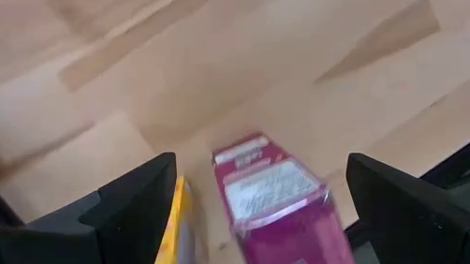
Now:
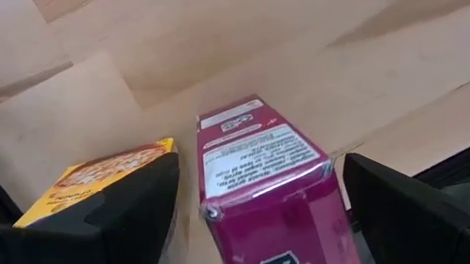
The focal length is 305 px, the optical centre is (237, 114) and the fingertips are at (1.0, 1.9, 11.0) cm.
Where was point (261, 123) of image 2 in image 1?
[270, 157]
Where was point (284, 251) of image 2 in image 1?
[298, 259]
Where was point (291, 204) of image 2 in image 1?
[300, 224]
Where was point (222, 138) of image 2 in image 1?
[238, 172]
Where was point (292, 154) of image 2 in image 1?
[298, 186]
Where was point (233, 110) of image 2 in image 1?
[244, 145]
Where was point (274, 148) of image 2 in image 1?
[283, 181]
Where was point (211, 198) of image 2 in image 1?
[238, 222]
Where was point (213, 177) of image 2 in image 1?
[238, 206]
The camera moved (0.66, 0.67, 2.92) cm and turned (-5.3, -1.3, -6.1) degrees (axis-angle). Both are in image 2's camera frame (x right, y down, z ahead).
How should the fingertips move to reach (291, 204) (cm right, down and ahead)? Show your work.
Same point in image 1: (300, 224)
Lens distortion: small
Corrected for the turn = (300, 224) rotated by (5.3, 1.3, 6.1) degrees = (295, 200)
Shift in x = 295 - 291 = 4 px, too small to triangulate
Estimated depth ~ 9.1 cm
Right of the camera = (x - centre x) * depth / focal length = (291 - 237) * 9.1 / 305 = 1.6 cm
Down from the camera = (y - centre y) * depth / focal length = (204 - 114) * 9.1 / 305 = 2.7 cm
From the fingertips = (right, down, depth) - fingertips = (1.6, 2.7, 9.1) - (1.0, 1.9, 11.0) = (0.6, 0.8, -1.9) cm
Would closing now pinch that exact spot? yes
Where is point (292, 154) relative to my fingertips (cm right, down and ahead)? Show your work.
Same point in image 1: (298, 186)
Lens distortion: small
Corrected for the turn = (298, 186) rotated by (5.3, 1.3, 6.1) degrees = (298, 163)
Shift in y = 163 - 154 = 9 px, too small to triangulate
Estimated depth ~ 10.3 cm
Right of the camera = (x - centre x) * depth / focal length = (292 - 237) * 10.3 / 305 = 1.9 cm
Down from the camera = (y - centre y) * depth / focal length = (154 - 114) * 10.3 / 305 = 1.4 cm
From the fingertips = (right, down, depth) - fingertips = (1.9, 1.4, 10.3) - (1.0, 1.9, 11.0) = (0.9, -0.5, -0.7) cm
Would closing now pinch that exact spot? yes
